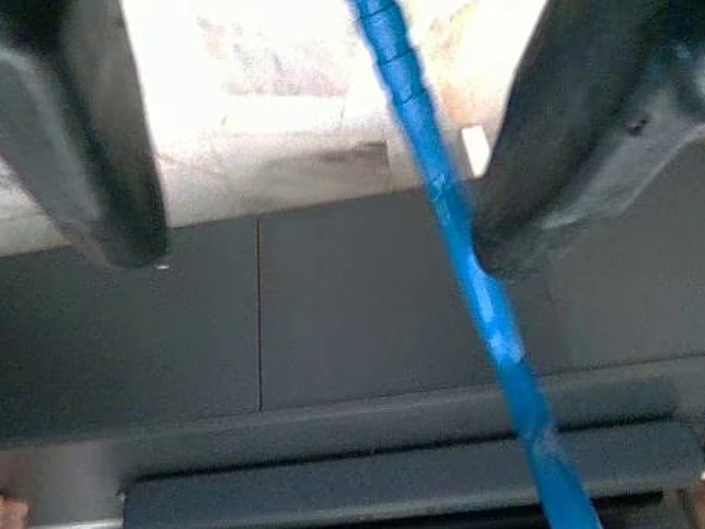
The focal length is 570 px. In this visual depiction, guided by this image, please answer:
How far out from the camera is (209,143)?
103.9cm

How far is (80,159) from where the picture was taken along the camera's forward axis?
63 mm

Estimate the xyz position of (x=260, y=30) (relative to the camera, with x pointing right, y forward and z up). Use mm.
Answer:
(-140, 880, 352)

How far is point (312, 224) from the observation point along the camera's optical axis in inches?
33.32

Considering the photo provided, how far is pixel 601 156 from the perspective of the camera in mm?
66

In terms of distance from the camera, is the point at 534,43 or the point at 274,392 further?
the point at 274,392

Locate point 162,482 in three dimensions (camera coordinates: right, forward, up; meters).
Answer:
(-0.272, 0.792, -0.310)

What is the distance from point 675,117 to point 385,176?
1.107 metres

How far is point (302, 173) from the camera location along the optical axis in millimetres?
1127

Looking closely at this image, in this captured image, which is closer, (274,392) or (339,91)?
(274,392)

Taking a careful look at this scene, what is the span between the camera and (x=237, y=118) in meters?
1.002

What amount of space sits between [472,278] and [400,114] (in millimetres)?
36

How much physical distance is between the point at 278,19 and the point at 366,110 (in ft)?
0.735

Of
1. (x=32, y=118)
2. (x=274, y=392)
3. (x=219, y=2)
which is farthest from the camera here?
(x=219, y=2)

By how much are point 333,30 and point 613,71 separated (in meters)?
0.900

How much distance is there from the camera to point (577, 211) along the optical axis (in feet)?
0.244

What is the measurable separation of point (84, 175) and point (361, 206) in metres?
0.798

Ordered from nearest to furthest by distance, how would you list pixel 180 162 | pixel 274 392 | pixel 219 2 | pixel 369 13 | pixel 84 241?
1. pixel 84 241
2. pixel 369 13
3. pixel 274 392
4. pixel 219 2
5. pixel 180 162

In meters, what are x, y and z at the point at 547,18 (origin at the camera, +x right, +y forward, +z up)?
(0.024, 0.075, 0.031)

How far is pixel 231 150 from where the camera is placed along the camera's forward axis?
1.058 m

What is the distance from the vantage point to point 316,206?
86.8 centimetres

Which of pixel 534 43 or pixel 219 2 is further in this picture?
pixel 219 2
